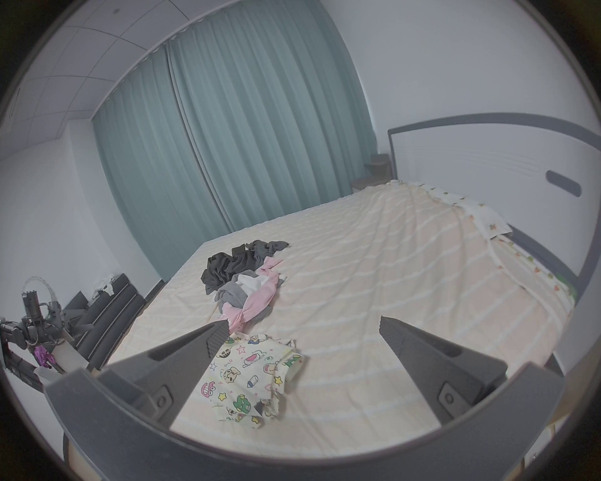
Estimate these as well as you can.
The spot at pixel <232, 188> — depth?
~1.54 meters.
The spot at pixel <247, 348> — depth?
~0.36 meters.
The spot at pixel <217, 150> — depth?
~1.36 meters.
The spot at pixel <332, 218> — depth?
~1.01 meters.
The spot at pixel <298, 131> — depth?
~1.31 meters.
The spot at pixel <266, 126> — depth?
~1.28 meters.
